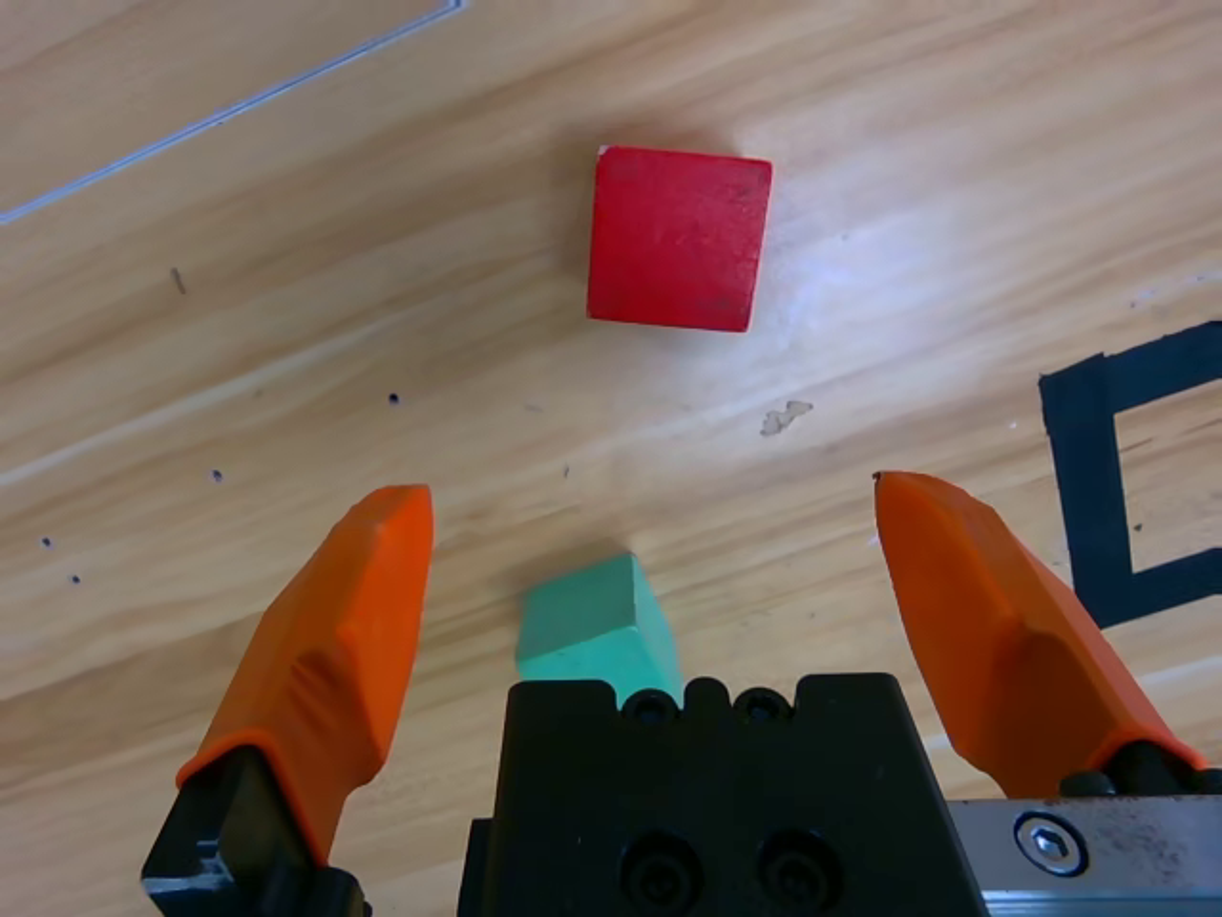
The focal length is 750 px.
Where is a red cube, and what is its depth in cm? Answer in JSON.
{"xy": [676, 214], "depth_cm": 17.3}
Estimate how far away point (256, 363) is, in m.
0.23
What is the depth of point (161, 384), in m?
0.23
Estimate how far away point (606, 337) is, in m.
0.23
